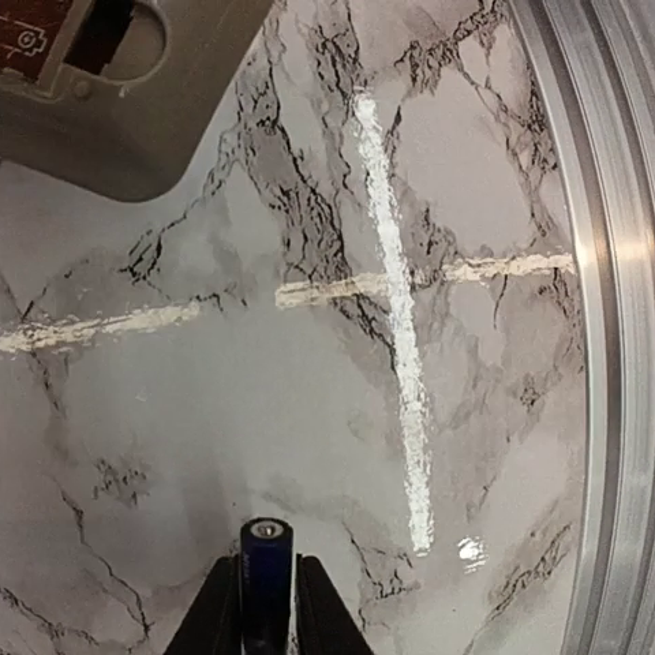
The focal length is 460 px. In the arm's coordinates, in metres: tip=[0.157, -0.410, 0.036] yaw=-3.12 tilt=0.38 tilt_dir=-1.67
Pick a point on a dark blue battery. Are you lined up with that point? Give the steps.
Dark blue battery: pixel (265, 538)
Going straight down, the gripper lands at: (268, 576)
Gap right in the image ~ -0.001 m
Gap up in the image ~ 0.014 m
Image right, in the arm's axes = (cos(yaw), sin(yaw)) = (cos(-3.12), sin(-3.12)) = (-1.000, -0.022)
Image up, in the arm's axes = (-sin(yaw), cos(yaw)) = (0.022, -1.000)
Move = gap right * image right + gap up * image up = -0.001 * (-1.000, -0.022) + 0.014 * (0.022, -1.000) = (0.001, -0.014) m
New position = tip + move = (0.157, -0.410) + (0.001, -0.014) = (0.158, -0.424) m
Distance to move = sqrt(0.001**2 + (-0.014)**2) = 0.014 m
Lined up (within 0.02 m)? 0.014 < 0.02, so yes
